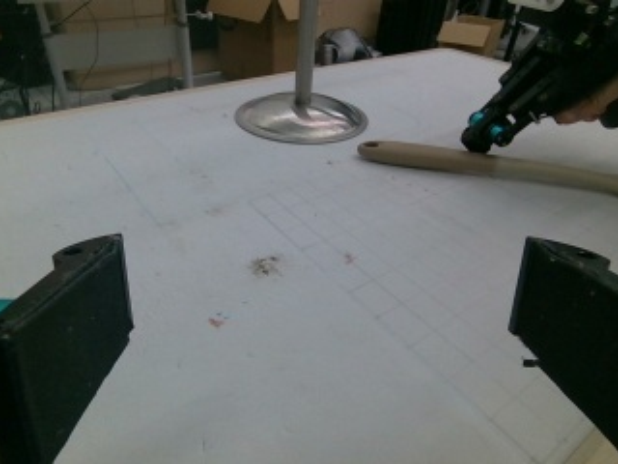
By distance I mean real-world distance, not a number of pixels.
(1) The spot at pixel (348, 43) to the spot at pixel (238, 49), how far? A rough figure will do.
Solution: Close to 65 cm.
(2) Distance of the spot at pixel (302, 304) from the lens? A rough figure will do.
Solution: Around 24 cm.
(3) Checking: how far is the spot at pixel (402, 178) from my camera right now? A rough figure will do.
Solution: I'd say 38 cm.
(4) Say which is more distant from the camera: the spot at pixel (263, 82) or the spot at pixel (348, 43).
Solution: The spot at pixel (348, 43) is the farther one.
(5) Check: the spot at pixel (219, 180) nearer than 21 cm to camera?
Solution: No
